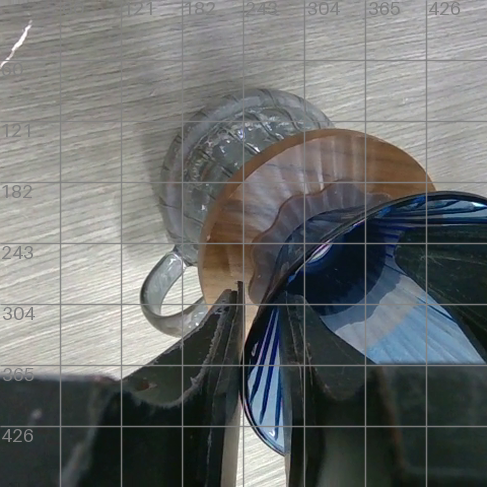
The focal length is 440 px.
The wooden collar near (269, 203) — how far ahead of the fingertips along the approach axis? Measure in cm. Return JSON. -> {"value_cm": 2.7}
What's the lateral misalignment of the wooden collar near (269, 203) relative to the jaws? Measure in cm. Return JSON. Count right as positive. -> {"right_cm": 0.2}
